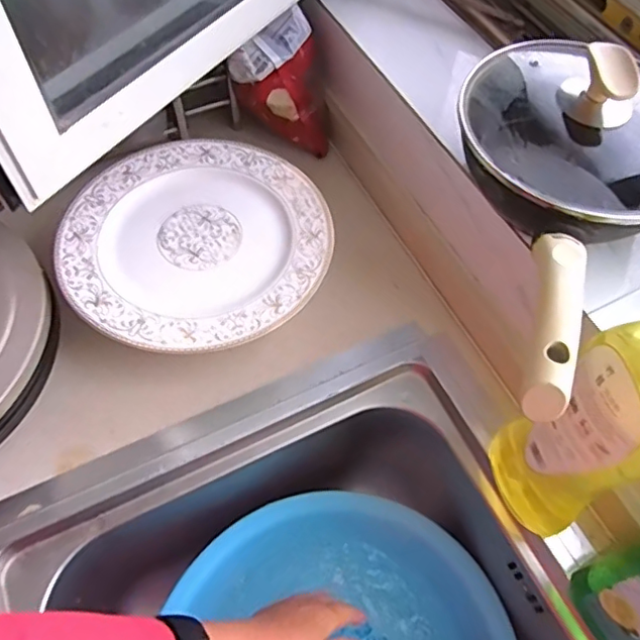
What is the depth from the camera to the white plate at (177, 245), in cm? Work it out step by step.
Opposite edges: (53, 245), (335, 245)
Physical size parallel to the image plane ≈ 26.7 cm
Apparent size = 335 − 53 = 282 px
Focal length ≈ 570 px
Depth = focal length × physical size / apparent size = 570 × 26.7 / 282 = 54.0 cm
